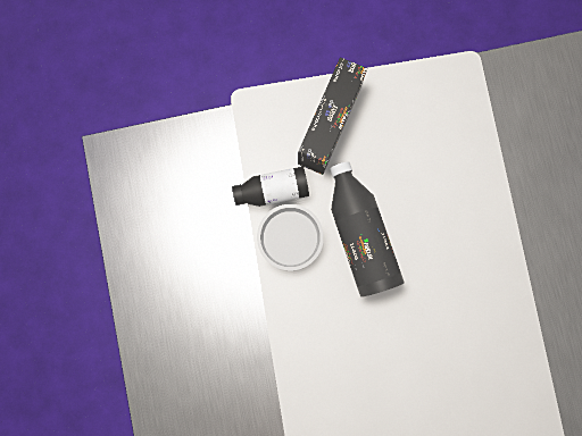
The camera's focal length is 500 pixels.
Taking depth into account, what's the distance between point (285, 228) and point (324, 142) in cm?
~14 cm
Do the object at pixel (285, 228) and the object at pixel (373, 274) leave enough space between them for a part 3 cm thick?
no
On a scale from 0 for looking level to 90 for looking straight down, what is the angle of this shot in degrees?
~83 deg
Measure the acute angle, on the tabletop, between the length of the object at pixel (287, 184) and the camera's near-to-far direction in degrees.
~82 deg
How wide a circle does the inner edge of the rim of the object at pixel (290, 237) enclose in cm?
~8 cm
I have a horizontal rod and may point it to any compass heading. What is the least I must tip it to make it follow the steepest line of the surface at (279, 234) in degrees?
~0 deg
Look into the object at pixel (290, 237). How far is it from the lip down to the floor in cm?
~2 cm
